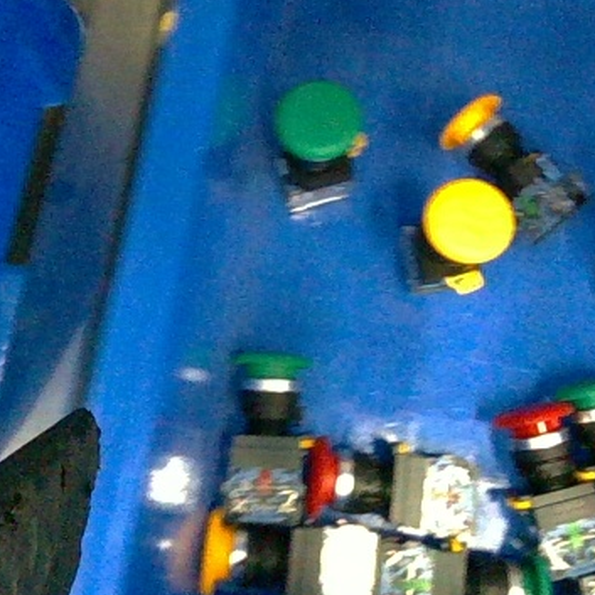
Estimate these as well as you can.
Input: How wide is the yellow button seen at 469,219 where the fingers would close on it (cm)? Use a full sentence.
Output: For the yellow button seen at 469,219, the width is 3.8 cm.
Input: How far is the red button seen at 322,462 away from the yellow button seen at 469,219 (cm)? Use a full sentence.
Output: The straight-line distance between the red button seen at 322,462 and the yellow button seen at 469,219 is 12.1 cm.
